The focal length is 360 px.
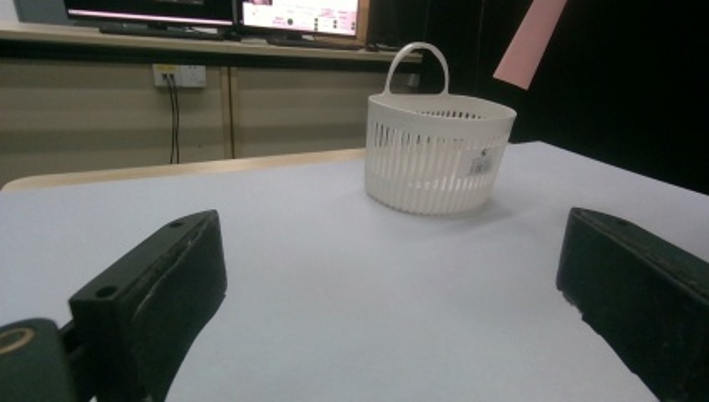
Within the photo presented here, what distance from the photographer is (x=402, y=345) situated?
0.695ft

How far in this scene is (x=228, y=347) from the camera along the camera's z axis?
0.654 feet

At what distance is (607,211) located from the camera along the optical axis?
1.350 ft

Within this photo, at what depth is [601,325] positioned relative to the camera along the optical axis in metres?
0.080

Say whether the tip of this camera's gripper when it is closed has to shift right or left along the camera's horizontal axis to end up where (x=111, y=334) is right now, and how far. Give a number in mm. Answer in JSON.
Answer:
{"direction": "left", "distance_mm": 48}

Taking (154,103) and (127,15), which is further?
(127,15)

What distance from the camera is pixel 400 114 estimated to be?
1.067 feet

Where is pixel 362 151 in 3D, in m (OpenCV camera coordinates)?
(0.011, -0.083, 0.609)

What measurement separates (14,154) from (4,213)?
3.901ft

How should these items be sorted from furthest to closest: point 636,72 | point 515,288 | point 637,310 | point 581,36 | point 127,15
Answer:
point 127,15 → point 581,36 → point 636,72 → point 515,288 → point 637,310

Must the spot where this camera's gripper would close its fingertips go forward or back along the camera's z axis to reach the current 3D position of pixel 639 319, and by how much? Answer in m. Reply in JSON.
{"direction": "back", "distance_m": 0.043}

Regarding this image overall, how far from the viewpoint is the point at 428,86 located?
1524mm

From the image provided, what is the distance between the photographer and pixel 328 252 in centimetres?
29.1

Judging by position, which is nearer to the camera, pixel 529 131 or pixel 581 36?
pixel 581 36

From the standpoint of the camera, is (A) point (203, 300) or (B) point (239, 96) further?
(B) point (239, 96)

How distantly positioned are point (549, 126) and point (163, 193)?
46.15 inches

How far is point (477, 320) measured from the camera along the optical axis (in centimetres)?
23.5

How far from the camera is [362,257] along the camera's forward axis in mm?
289

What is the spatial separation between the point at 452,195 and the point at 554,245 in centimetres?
10.3

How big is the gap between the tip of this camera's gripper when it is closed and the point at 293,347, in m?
0.125

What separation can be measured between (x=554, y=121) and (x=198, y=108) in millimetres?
1245

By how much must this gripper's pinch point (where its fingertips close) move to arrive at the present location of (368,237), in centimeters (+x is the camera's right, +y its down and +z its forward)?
(0.2, 2.4, 20.4)

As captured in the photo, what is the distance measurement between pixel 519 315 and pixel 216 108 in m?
1.393

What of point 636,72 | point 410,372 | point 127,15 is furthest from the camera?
point 127,15

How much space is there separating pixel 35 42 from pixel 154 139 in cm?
53.4

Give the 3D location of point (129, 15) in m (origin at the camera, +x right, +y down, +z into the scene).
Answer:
(-0.898, -0.737, 1.431)

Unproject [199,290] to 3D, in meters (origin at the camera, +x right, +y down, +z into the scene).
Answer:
(-0.034, 0.019, 0.078)
